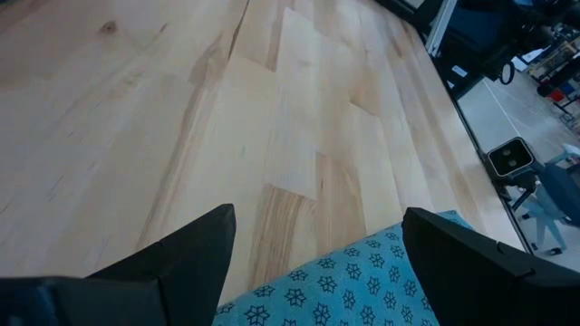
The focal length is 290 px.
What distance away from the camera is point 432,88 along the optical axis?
442mm

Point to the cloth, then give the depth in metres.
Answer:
(362, 281), 0.163 metres

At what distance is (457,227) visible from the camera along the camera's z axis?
84 millimetres

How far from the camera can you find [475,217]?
0.999ft

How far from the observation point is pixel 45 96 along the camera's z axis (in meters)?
0.148

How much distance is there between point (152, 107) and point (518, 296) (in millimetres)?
187

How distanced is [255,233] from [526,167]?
37.2 centimetres

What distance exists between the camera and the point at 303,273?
0.153 m

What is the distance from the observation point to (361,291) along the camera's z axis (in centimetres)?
16.0

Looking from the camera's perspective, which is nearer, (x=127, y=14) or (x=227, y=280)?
(x=227, y=280)

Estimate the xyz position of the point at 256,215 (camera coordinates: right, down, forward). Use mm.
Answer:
(-21, 30, 175)

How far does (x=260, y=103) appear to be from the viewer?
0.228 m

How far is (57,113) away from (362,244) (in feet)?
0.601

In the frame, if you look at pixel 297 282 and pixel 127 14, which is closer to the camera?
pixel 297 282

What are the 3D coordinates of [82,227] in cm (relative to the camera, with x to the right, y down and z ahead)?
(-9.2, 2.7, 12.7)

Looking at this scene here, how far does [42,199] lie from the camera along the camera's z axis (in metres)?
0.125

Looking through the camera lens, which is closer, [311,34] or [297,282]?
[297,282]

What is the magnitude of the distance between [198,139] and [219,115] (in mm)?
27
